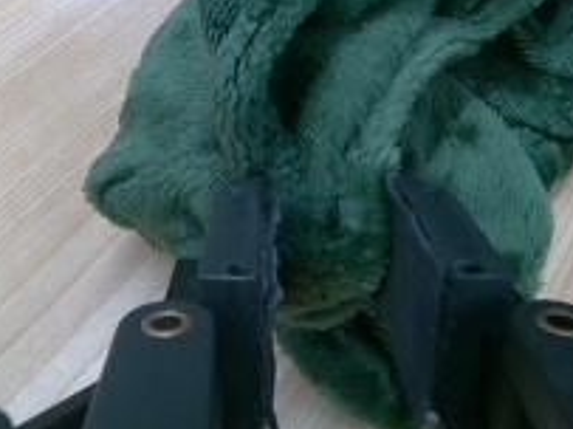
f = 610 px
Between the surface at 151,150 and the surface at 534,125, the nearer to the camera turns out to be the surface at 151,150.
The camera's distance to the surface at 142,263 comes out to 0.166 m.
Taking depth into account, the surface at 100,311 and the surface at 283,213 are 0.084 m apart.
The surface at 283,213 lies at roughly 0.098 m from the camera.
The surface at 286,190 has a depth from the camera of 0.099 m.
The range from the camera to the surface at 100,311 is 0.161 m.
